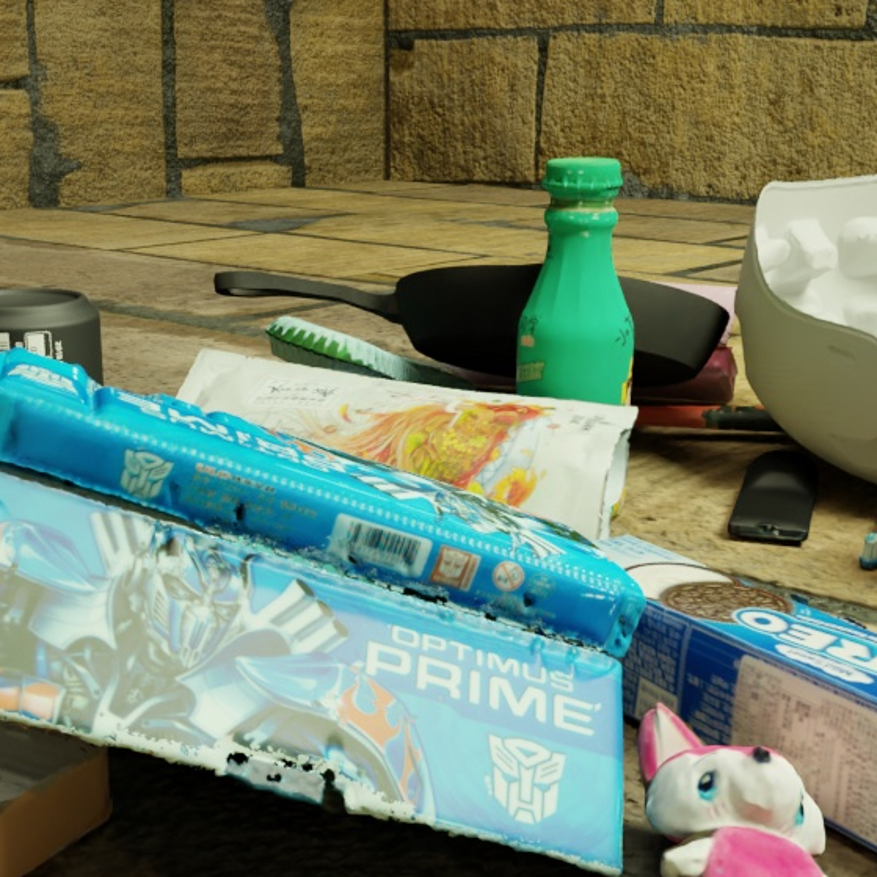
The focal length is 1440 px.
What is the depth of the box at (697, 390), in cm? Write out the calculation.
Endpoints: (445, 368), (740, 368)
True size ~ 23.6 cm
Size in the image = 740 - 445 = 295 px
Depth = focal length * true size / size in the image = 1440 * 23.6 / 295 = 115.2 cm
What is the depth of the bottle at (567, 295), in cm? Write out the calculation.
Endpoints: (574, 156), (574, 401)
True size ~ 14.4 cm
Size in the image = 401 - 156 = 245 px
Depth = focal length * true size / size in the image = 1440 * 14.4 / 245 = 84.6 cm
